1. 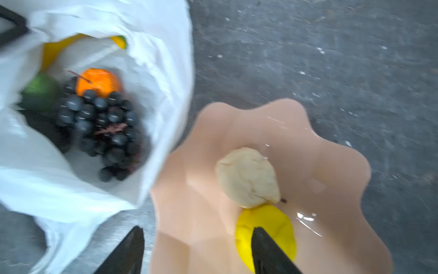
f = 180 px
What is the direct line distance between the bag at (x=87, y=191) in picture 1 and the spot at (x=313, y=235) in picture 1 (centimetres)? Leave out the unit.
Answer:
27.1
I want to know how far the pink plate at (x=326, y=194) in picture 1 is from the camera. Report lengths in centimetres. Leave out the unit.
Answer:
24.5
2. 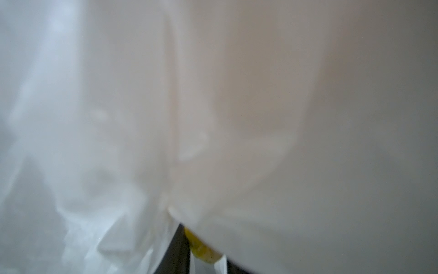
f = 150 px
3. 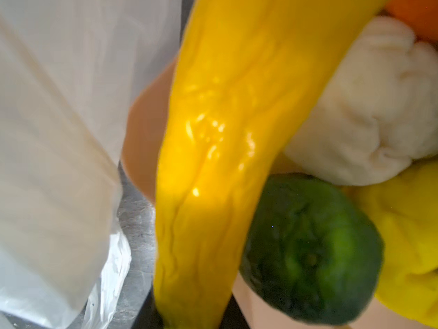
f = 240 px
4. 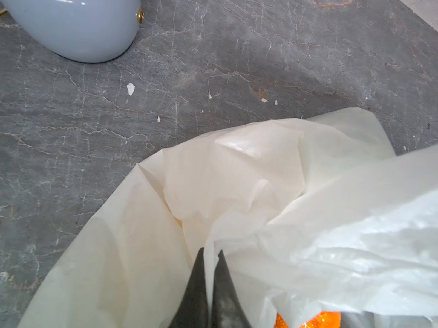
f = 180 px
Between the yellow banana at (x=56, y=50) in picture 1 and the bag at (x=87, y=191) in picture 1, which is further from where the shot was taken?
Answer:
yellow banana
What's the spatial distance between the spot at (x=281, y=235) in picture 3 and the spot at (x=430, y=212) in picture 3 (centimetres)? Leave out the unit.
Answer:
6.2
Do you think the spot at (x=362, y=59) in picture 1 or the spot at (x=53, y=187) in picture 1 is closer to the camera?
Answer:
spot at (x=53, y=187) in picture 1
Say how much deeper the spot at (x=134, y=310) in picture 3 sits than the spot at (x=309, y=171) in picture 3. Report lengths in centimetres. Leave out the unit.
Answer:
9.1
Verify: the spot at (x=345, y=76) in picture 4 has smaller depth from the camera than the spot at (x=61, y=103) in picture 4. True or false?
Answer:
false
